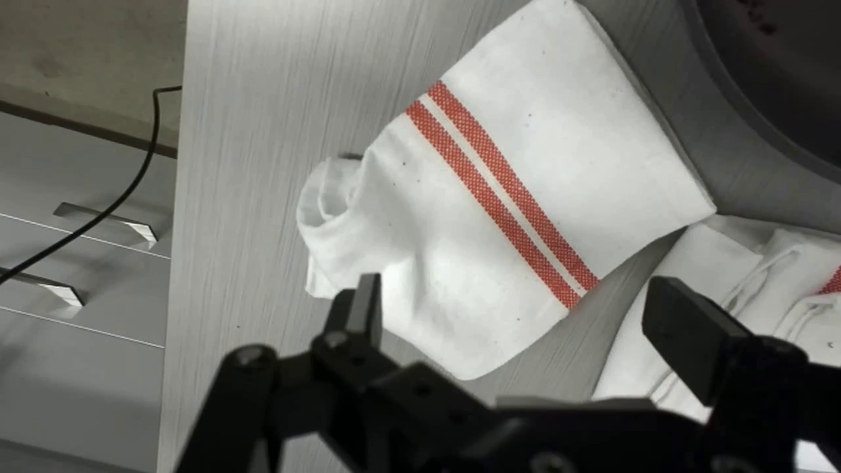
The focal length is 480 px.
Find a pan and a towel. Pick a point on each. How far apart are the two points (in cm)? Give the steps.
Pan: at (782, 86), depth: about 22.6 cm
Towel: at (453, 249), depth: about 25.3 cm
Offset in the image plane: about 17.0 cm
Depth offset = 25.3 - 22.6 = 2.7 cm
Distance = sqrt(offset in the image plane^2 + depth offset^2) = sqrt(17.0^2 + 2.7^2) = 17.2 cm
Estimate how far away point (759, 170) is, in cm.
25.9
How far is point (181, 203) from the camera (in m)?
0.282
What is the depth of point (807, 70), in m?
0.234
